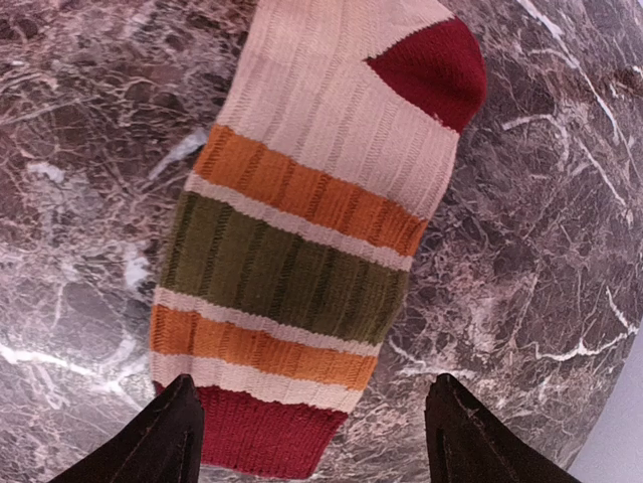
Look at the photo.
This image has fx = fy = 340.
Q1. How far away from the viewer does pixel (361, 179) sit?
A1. 11.3 cm

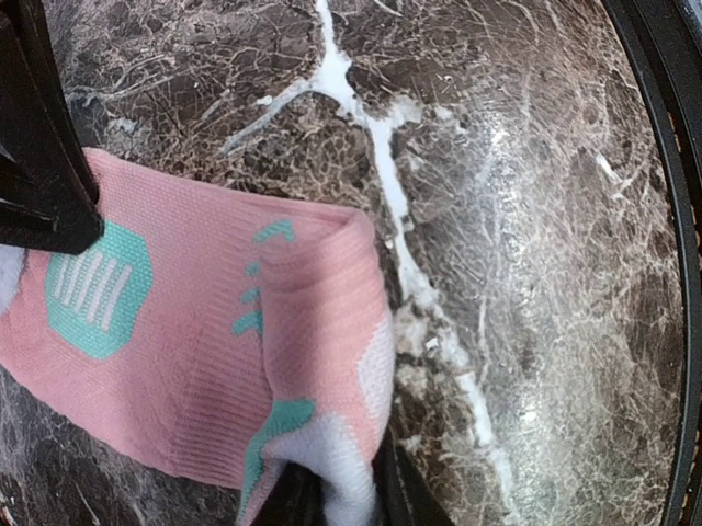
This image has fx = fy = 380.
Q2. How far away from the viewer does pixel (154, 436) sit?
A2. 10.1 cm

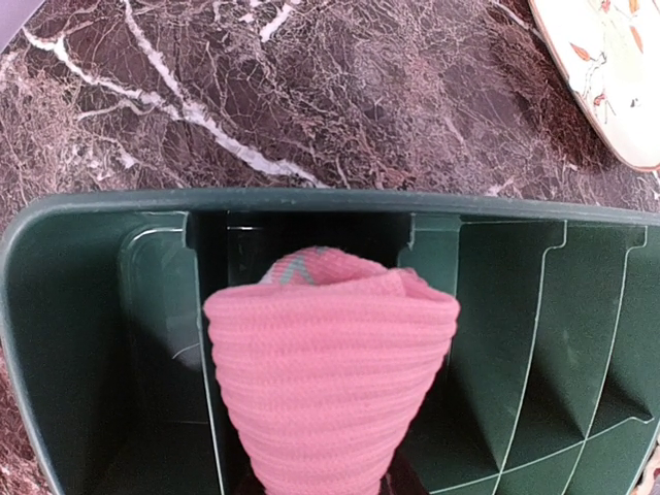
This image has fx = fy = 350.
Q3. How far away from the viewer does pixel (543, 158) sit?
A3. 18.2 cm

